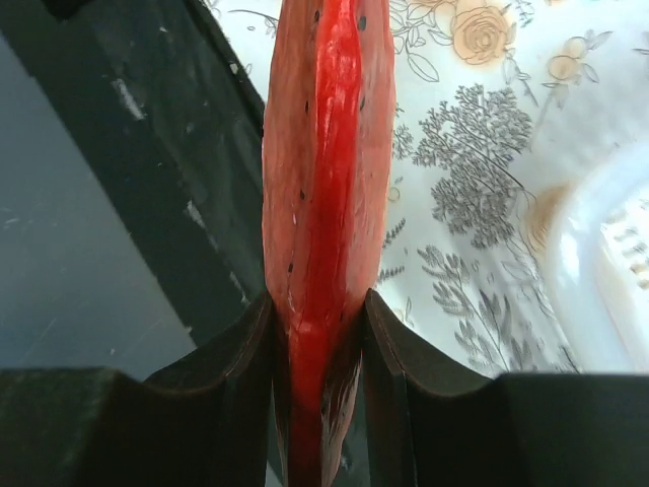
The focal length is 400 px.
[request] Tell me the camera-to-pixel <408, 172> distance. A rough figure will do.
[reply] 22 centimeters
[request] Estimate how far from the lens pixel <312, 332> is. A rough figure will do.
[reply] 10 centimeters
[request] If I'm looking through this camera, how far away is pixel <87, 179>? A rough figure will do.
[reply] 28 centimeters
